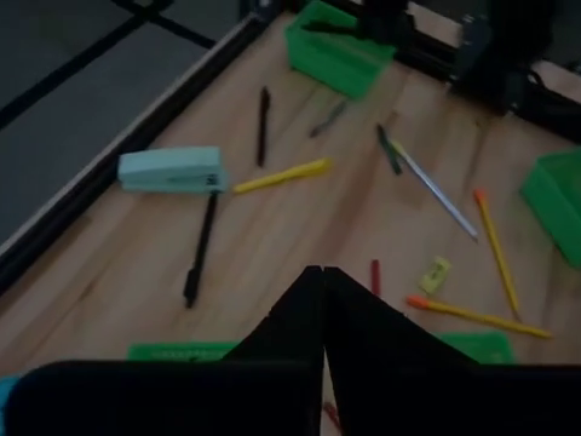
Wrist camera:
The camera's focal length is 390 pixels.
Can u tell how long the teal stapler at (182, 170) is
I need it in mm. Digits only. 115
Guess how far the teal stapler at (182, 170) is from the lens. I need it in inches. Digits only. 17.2
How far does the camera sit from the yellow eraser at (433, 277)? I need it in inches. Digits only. 18.1
